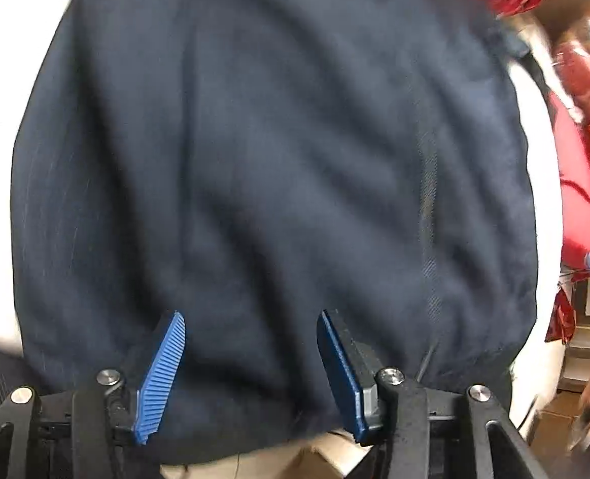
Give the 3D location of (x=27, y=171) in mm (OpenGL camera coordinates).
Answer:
(-138, 37, -116)

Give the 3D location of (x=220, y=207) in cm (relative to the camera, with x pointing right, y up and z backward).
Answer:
(-3.6, 1.6, -14.8)

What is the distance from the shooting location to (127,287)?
0.453 feet

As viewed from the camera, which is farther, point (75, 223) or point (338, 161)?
point (338, 161)

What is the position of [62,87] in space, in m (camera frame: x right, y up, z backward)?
(-0.121, 0.083, -0.118)

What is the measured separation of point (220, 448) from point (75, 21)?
0.910ft

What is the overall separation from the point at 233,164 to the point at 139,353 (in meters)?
0.099

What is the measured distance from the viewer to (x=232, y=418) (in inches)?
6.48

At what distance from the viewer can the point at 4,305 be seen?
0.378 feet

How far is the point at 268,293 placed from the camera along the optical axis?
15.8cm

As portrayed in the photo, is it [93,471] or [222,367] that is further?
[222,367]

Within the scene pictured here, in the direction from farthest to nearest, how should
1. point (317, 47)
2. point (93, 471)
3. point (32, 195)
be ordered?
point (317, 47), point (32, 195), point (93, 471)

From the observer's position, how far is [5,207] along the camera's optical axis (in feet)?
0.370

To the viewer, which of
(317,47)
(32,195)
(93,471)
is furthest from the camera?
(317,47)

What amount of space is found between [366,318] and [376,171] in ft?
0.293

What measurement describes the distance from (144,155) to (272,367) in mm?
130

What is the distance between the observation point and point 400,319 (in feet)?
0.619

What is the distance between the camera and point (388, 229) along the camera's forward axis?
7.53 inches

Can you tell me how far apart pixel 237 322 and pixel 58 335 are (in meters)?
0.100

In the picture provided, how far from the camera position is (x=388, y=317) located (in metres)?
0.185

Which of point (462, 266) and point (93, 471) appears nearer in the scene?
point (93, 471)

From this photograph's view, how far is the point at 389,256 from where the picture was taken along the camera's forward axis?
189 millimetres

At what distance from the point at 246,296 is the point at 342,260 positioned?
0.057 m
